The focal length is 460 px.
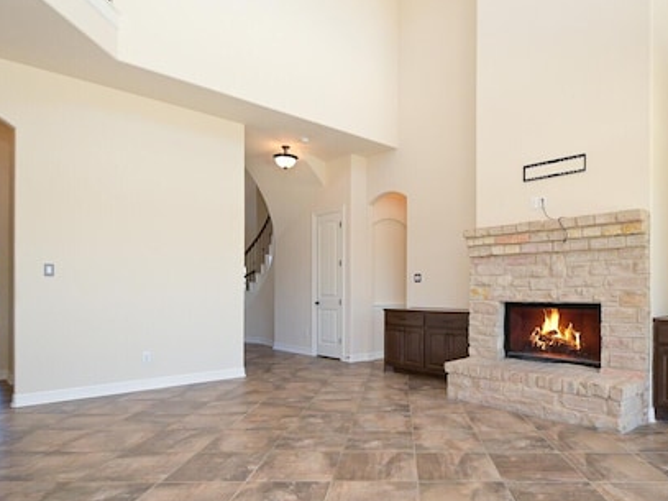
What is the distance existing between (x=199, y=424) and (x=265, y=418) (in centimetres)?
53

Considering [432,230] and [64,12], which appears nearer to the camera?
[64,12]

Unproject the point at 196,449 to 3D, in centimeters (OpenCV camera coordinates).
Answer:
(-95, 142, 332)

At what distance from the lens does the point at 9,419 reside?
14.3 ft

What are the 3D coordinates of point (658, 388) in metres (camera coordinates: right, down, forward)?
(2.83, 1.19, 3.49)

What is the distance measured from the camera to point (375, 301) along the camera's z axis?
7558 millimetres

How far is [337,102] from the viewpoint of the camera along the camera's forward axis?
644 centimetres

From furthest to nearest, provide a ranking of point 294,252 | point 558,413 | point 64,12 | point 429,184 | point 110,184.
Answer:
point 294,252 > point 429,184 > point 110,184 > point 64,12 > point 558,413

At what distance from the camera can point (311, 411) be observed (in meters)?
4.23

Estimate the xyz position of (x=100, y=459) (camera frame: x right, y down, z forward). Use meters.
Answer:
(-1.53, 1.41, 3.22)

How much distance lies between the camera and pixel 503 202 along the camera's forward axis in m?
4.84

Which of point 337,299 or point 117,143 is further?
point 337,299

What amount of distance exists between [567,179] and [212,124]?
4307 millimetres

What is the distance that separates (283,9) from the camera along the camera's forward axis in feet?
20.0

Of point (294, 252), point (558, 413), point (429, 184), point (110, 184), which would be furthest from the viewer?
point (294, 252)

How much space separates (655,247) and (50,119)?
19.7ft

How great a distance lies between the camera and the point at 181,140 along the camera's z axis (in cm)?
595

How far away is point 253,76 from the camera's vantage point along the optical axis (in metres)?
5.70

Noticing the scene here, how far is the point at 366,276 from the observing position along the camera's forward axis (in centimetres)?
745

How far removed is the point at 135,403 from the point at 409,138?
16.1 feet

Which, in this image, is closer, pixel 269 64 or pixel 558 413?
pixel 558 413

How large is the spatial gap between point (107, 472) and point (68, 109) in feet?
12.7

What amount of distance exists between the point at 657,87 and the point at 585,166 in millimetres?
887
